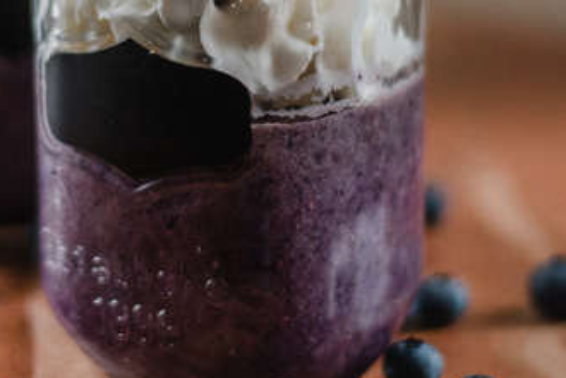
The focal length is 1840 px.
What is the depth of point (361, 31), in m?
0.39
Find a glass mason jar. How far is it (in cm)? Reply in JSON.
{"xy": [230, 85], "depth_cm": 37.9}
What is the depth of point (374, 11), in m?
0.39
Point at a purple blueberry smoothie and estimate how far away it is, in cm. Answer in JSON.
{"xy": [242, 253], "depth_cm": 38.3}
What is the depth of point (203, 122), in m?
0.38
